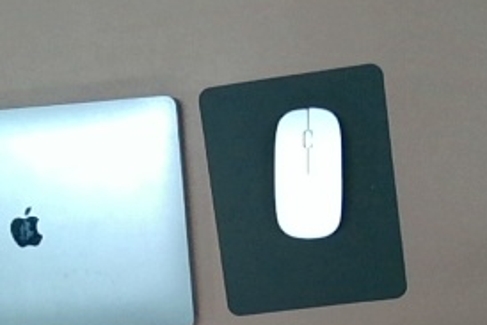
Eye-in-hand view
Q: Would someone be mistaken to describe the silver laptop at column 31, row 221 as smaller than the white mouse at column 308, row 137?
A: yes
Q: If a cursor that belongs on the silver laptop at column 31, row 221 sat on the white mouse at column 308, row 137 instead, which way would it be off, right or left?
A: right
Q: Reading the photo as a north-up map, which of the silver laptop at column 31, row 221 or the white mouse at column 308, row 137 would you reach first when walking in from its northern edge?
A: the white mouse
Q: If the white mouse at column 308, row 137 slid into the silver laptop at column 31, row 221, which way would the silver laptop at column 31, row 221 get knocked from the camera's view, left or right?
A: left
